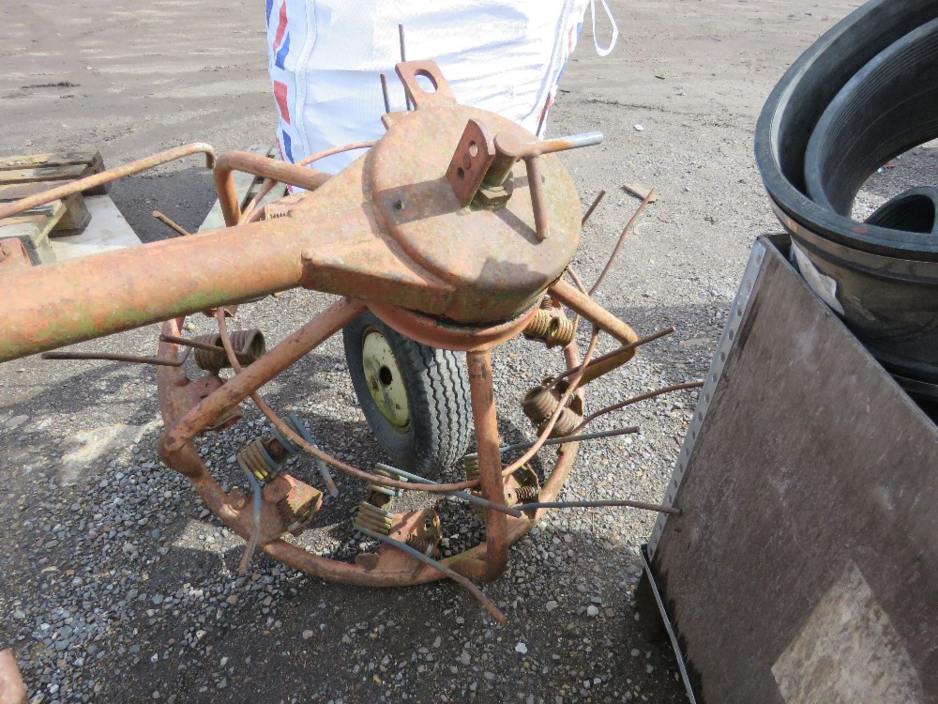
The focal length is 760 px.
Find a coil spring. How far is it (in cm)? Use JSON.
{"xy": [241, 347], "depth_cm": 159.5}
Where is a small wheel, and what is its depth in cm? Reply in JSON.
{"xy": [410, 396], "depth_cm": 167.9}
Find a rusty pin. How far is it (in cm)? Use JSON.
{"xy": [530, 157], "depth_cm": 103.9}
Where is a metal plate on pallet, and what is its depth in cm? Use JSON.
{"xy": [710, 383], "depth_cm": 124.0}
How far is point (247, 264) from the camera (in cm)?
94.9
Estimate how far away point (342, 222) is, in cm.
102.4
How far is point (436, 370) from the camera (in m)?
1.648
